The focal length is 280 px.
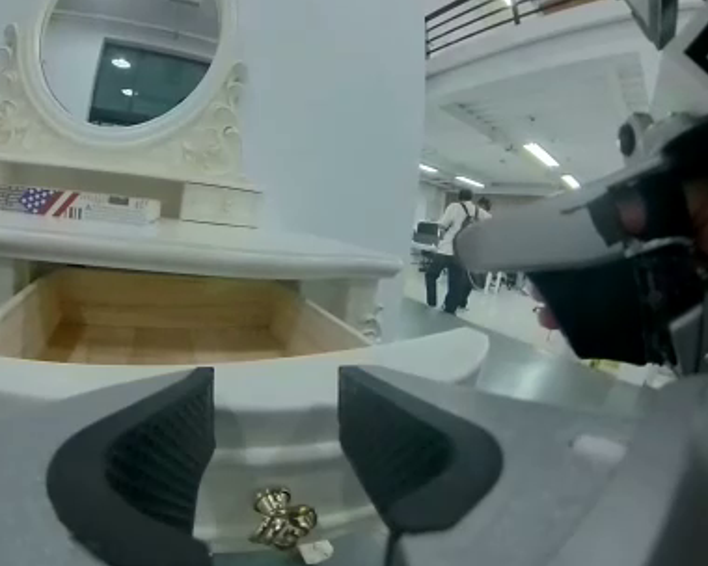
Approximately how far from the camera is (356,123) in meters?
0.847

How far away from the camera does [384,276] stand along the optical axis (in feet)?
1.405

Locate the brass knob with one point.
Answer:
(280,520)

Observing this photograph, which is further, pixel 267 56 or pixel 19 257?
pixel 267 56

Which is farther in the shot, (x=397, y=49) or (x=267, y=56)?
(x=397, y=49)

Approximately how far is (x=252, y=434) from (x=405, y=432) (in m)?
0.060

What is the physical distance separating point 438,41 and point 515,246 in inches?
173.45

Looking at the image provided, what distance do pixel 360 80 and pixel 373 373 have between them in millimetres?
1010

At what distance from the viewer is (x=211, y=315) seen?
0.355 m

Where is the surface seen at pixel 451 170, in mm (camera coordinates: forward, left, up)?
(5186, -1943, 2073)

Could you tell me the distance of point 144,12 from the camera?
0.374 m

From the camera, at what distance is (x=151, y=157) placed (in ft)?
1.572

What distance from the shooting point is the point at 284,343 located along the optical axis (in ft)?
1.220

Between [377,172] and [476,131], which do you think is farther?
[476,131]

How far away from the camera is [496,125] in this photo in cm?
411.3

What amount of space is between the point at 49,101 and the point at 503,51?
3.498 m

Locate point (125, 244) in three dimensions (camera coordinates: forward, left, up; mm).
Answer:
(208, 214, 30)

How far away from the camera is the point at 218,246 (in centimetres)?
26.3
